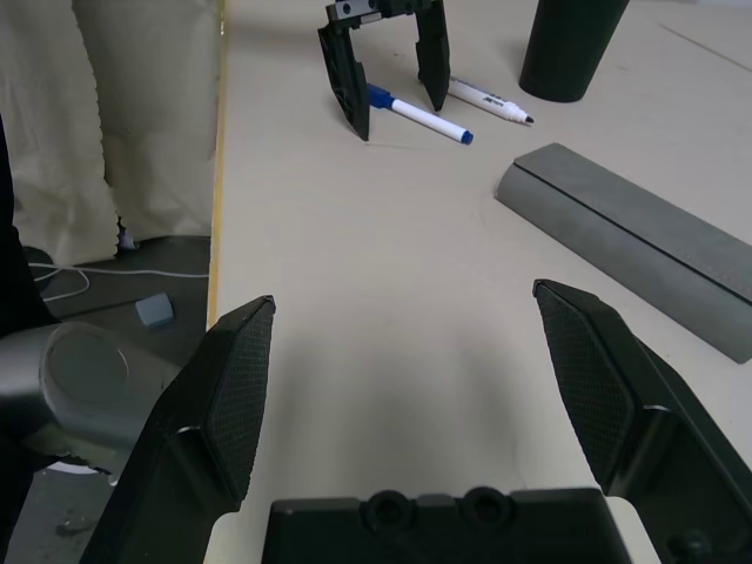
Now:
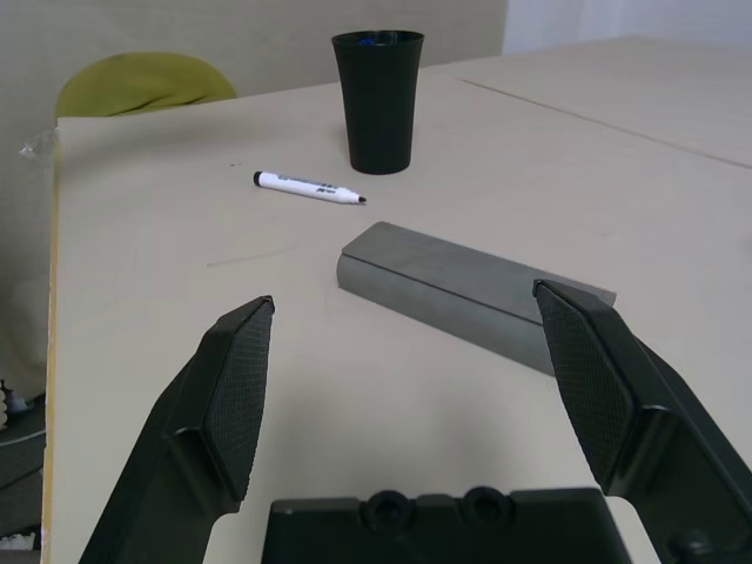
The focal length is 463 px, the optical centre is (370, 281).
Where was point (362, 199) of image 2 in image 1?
[529, 119]
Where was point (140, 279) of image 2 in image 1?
[302, 139]
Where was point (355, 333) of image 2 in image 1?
[506, 245]
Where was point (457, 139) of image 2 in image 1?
[639, 83]
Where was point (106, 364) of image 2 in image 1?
[267, 207]
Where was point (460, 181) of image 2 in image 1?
[635, 127]
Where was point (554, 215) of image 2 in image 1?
[737, 189]
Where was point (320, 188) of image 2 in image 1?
[487, 97]
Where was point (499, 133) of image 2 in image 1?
[689, 88]
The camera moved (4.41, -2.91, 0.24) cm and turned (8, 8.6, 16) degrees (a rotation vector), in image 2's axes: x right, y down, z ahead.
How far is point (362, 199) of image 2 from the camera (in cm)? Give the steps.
In image 1: (529, 119)
Lens distortion: small
With the camera's turn undone = (529, 119) rotated by (-8, -8.6, -16) degrees = (413, 167)
Parallax in x = 413 - 362 = 51 px
Pixels from centre = 413 - 370 = 43 px
Depth = (focal length * move right - pixels from centre * move ahead) / parallax = (463 * 4.41 - 43 * 0.24) / 51 = (2041.83 - 10.32) / 51 = 2031.51 / 51 = 39.8 cm
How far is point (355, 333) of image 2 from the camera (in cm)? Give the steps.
In image 1: (506, 245)
Lens distortion: small
With the camera's turn undone = (506, 245) rotated by (-8, -8.6, -16) degrees = (428, 284)
Parallax in x = 428 - 355 = 73 px
Pixels from centre = 428 - 370 = 58 px
Depth = (focal length * move right - pixels from centre * move ahead) / parallax = (463 * 4.41 - 58 * 0.24) / 73 = (2041.83 - 13.92) / 73 = 2027.91 / 73 = 27.8 cm
